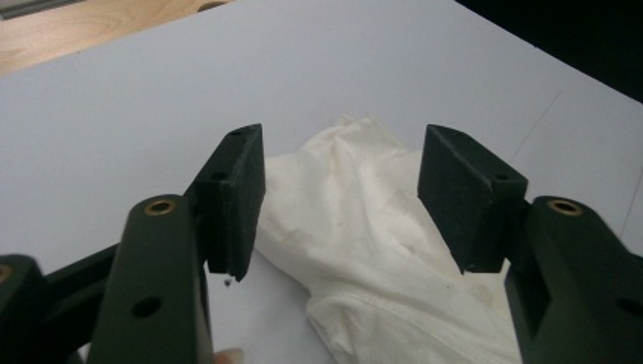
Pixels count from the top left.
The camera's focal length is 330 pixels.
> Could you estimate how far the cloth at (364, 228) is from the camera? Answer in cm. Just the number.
19.7
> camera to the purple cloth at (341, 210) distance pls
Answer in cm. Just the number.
Not in the image.
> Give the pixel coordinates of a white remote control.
No white remote control in view.
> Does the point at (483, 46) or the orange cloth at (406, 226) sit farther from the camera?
No orange cloth in view.
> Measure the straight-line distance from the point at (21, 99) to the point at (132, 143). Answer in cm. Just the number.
8.3
